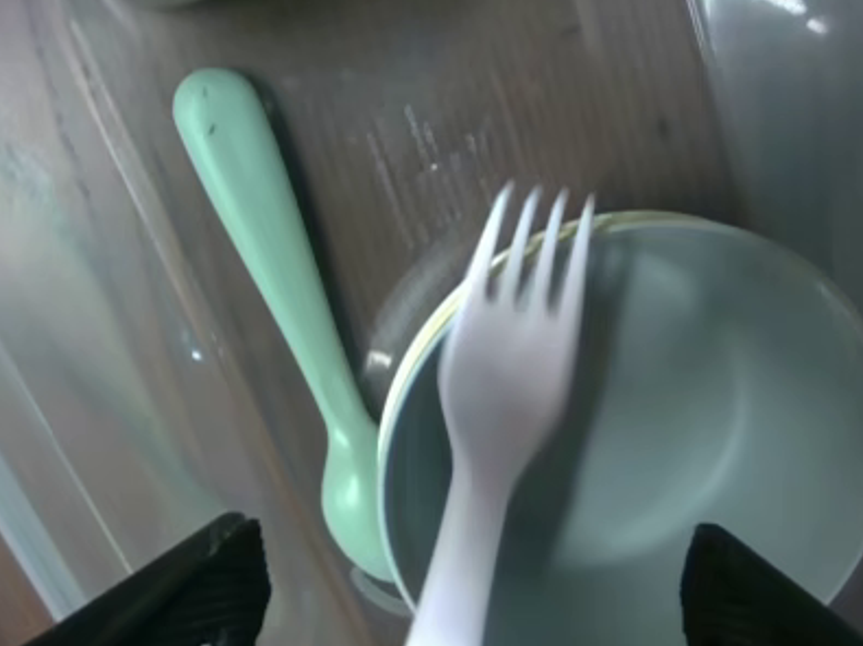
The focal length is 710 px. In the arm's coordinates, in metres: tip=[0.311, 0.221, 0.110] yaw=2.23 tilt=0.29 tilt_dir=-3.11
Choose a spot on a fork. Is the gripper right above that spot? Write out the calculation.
Fork: at (512, 339)
Going straight down, the gripper lands at: (418, 425)
Gap right in the image ~ 0.020 m
Gap up in the image ~ 0.020 m
Image right, in the arm's axes = (cos(yaw), sin(yaw)) = (cos(2.23), sin(2.23)) = (-0.612, 0.790)
Image up, in the arm's axes = (-sin(yaw), cos(yaw)) = (-0.790, -0.612)
Move = gap right * image right + gap up * image up = 0.020 * (-0.612, 0.790) + 0.020 * (-0.790, -0.612) = (-0.028, 0.004) m
New position = tip + move = (0.311, 0.221) + (-0.028, 0.004) = (0.283, 0.225) m
Distance to move = sqrt((-0.028)**2 + 0.004**2) = 0.028 m
Lined up (within 0.02 m)? 0.028 >= 0.02, so no
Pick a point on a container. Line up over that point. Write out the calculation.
Container: at (785, 81)
Going straight down, the gripper lands at: (418, 425)
Gap right in the image ~ 0.115 m
Gap up in the image ~ 0.082 m
Image right, in the arm's axes = (cos(yaw), sin(yaw)) = (cos(2.23), sin(2.23)) = (-0.612, 0.790)
Image up, in the arm's axes = (-sin(yaw), cos(yaw)) = (-0.790, -0.612)
Move = gap right * image right + gap up * image up = 0.115 * (-0.612, 0.790) + 0.082 * (-0.790, -0.612) = (-0.135, 0.041) m
New position = tip + move = (0.311, 0.221) + (-0.135, 0.041) = (0.176, 0.262) m
Distance to move = sqrt((-0.135)**2 + 0.041**2) = 0.141 m
Lined up before moving (within 0.02 m)? 0.141 >= 0.02, so no
